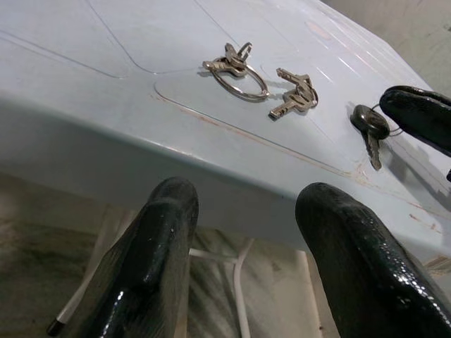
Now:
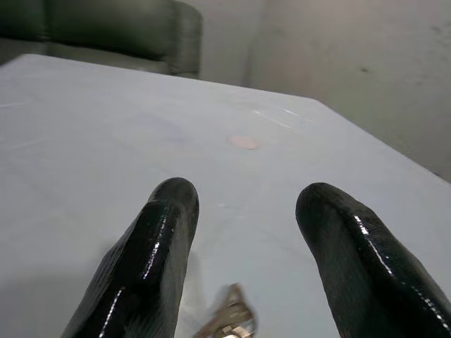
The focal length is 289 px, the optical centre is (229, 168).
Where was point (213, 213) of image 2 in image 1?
[297, 50]
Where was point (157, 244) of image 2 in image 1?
on the gripper
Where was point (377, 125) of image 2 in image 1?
[435, 90]
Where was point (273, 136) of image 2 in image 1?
[346, 42]
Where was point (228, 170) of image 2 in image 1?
[308, 38]
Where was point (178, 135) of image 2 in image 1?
out of view
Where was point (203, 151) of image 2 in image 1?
[288, 18]
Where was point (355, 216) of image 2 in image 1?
on the gripper
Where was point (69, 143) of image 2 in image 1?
out of view
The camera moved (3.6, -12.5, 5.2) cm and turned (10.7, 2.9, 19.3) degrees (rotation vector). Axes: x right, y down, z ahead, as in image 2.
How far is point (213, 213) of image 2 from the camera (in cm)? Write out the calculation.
Match in image 1: (297, 50)
Lens distortion: small
With the camera's turn undone = (297, 50) rotated by (-10.7, -2.9, -19.3) degrees = (247, 97)
Disparity in y = 97 − 213 = -116 px
Pixels from centre = 97 − 168 = -71 px
Depth = (focal length × move down − pixels from centre × move ahead) ÷ disparity = (289 × (-12.5) − (-71) × 5.2) ÷ (-116) = (-3612.5 − (-369.2)) ÷ (-116) = -3243.3 ÷ (-116) = 28.0 cm
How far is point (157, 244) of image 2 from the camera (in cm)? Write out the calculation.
Match in image 1: it moves with the camera, so can't triangulate
Estimated depth ≈ 6.3 cm
